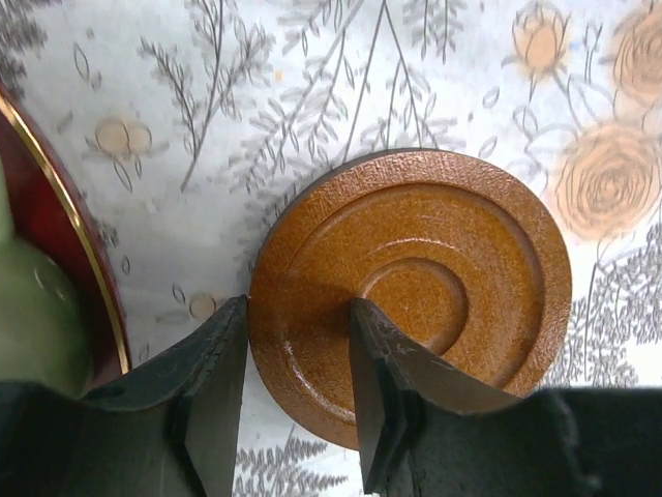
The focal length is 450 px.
Out of the spot at column 79, row 95 and the spot at column 372, row 360, which is closer in? Reply in plain English.
Going with the spot at column 372, row 360.
Compare the depth of the spot at column 207, row 95 and the spot at column 551, row 359. Which is farther? Reply in plain English.
That's the spot at column 551, row 359.
I'd like the distance from the camera to the spot at column 654, row 140. Report lengths in centimetres. Reply in plain English.
I'd say 15.4 cm.
How far off is the spot at column 302, row 29 from whoever took this picture (centimetres)? Reply in plain English.
The camera is 13.0 cm from the spot at column 302, row 29.
